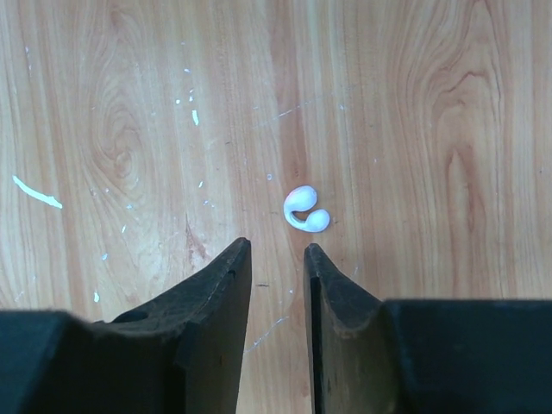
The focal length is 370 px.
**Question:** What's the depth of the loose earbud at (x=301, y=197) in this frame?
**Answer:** roughly 205 mm

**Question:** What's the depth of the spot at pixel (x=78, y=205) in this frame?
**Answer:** roughly 225 mm

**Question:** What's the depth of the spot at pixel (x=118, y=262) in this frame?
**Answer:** roughly 228 mm

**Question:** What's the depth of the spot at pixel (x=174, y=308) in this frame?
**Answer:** roughly 85 mm

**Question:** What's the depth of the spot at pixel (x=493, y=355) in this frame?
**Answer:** roughly 31 mm

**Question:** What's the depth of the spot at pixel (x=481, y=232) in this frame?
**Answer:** roughly 209 mm

